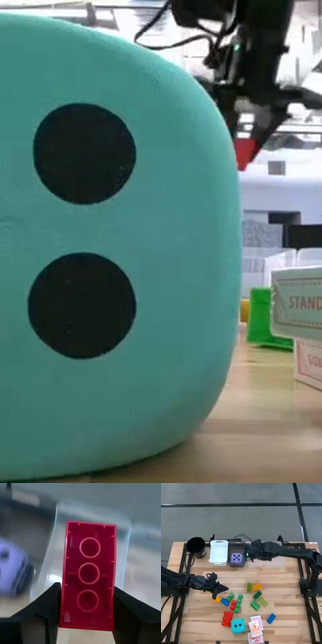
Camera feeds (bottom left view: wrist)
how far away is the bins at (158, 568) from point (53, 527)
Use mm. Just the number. 254
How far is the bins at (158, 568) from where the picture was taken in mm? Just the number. 339
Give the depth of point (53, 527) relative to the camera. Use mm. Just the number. 326
